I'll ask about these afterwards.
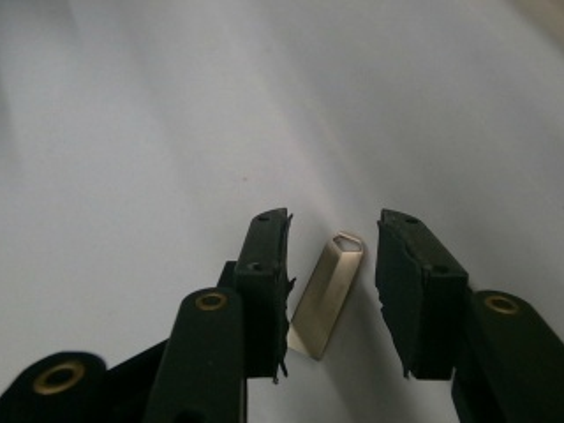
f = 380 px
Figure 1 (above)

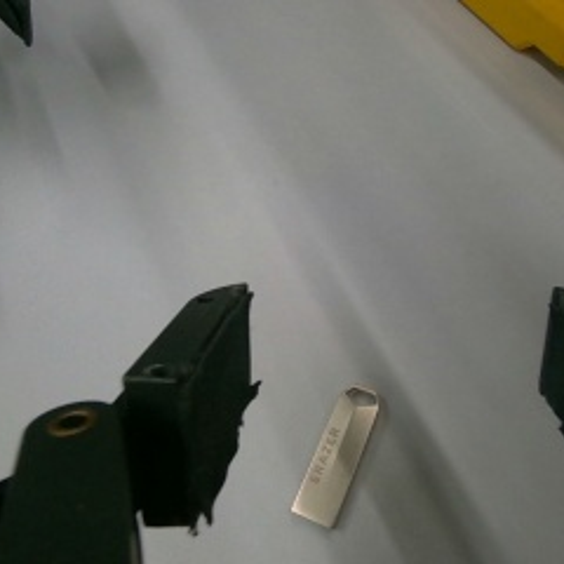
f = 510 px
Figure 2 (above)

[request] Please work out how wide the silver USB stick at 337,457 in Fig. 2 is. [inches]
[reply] 0.5 inches
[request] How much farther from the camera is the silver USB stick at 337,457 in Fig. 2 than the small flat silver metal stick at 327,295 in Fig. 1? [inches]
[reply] 1.1 inches
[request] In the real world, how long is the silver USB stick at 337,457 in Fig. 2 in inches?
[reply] 1.5 inches
